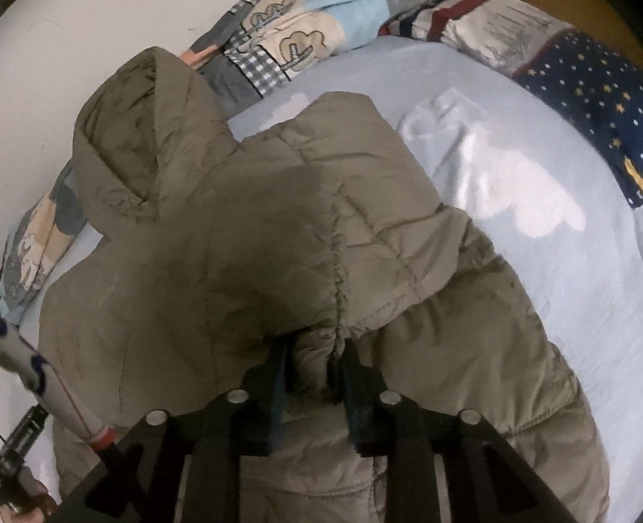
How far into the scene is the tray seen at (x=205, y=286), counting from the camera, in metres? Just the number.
Can't see any tray.
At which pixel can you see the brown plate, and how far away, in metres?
Not found.
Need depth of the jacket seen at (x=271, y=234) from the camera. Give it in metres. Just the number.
0.143
